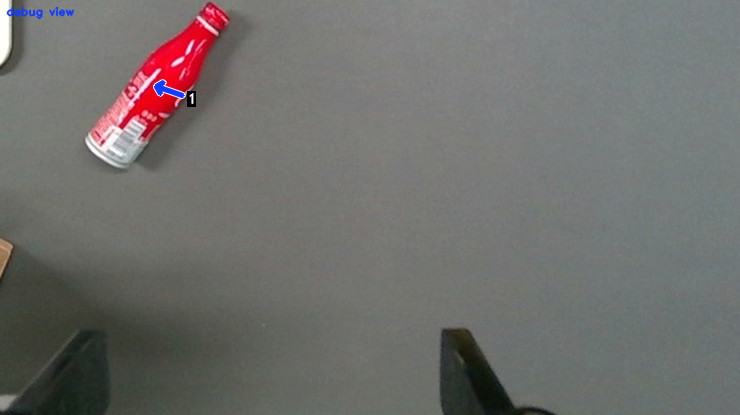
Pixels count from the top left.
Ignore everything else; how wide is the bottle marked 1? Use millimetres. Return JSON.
{"result_mm": 49}
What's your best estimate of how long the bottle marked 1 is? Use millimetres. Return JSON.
{"result_mm": 188}
